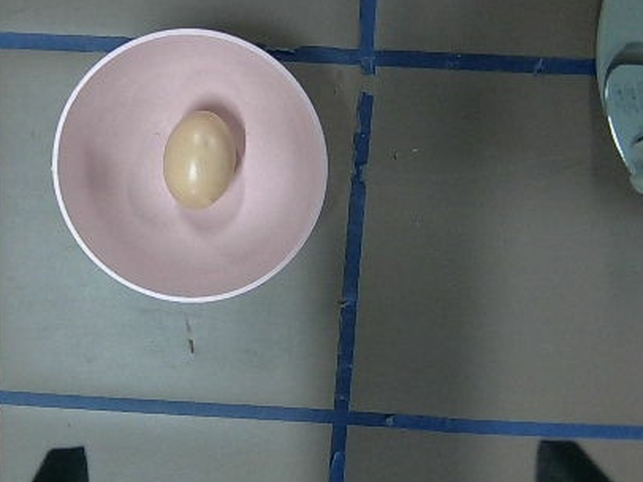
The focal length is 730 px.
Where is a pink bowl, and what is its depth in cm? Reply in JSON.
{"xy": [173, 252], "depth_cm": 44.9}
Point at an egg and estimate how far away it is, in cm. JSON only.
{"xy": [201, 157], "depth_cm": 42.6}
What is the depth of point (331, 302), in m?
0.479
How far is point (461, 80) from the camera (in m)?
0.450
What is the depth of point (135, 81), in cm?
43.0
